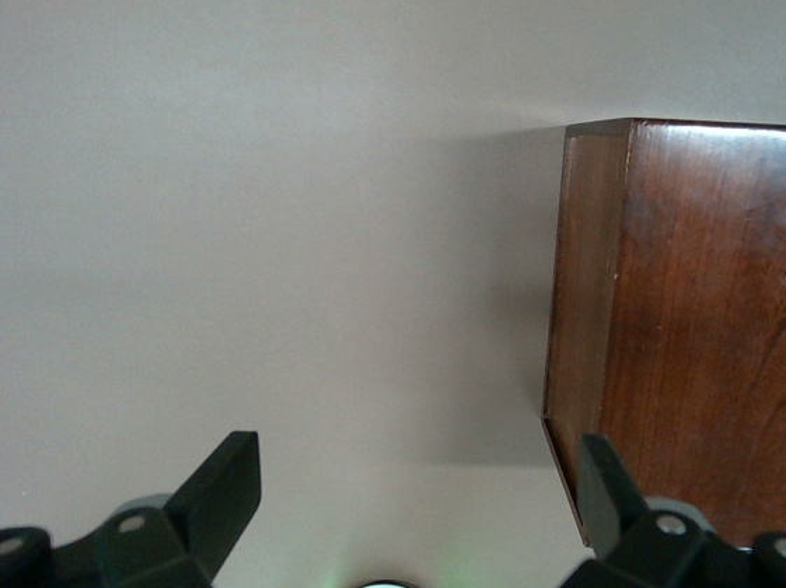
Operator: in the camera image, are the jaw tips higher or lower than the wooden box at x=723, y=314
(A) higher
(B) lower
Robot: (B)
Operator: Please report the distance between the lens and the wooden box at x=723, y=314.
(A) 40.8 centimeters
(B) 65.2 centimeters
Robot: (A)
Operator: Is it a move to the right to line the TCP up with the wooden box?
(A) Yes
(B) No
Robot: (A)
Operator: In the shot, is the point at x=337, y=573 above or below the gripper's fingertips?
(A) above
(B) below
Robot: (B)
